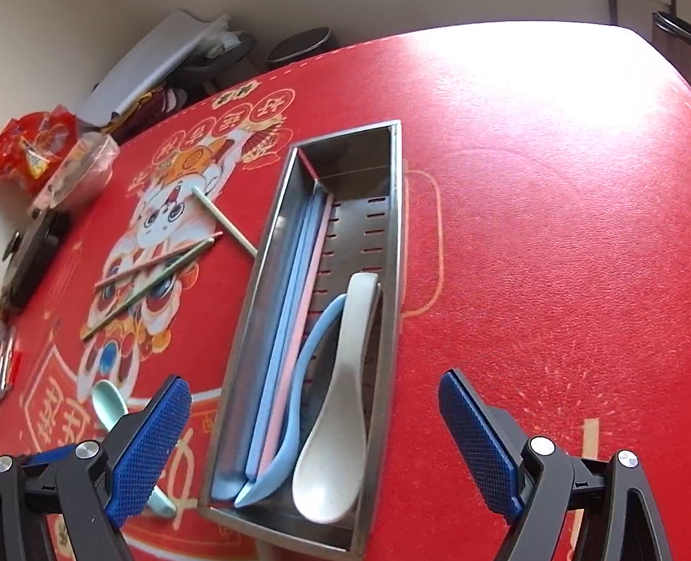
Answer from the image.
depth of the curved blue spoon at <312, 348>: 20 cm
depth at the glossy white spoon at <345, 392>: 18 cm
nearer of point <423, 495> and point <313, 72>: point <423, 495>
shallower of point <155, 202> and point <95, 309>: point <95, 309>
farther target (point <118, 445>, point <304, 245>): point <304, 245>
point <449, 279> camera distance: 21 cm
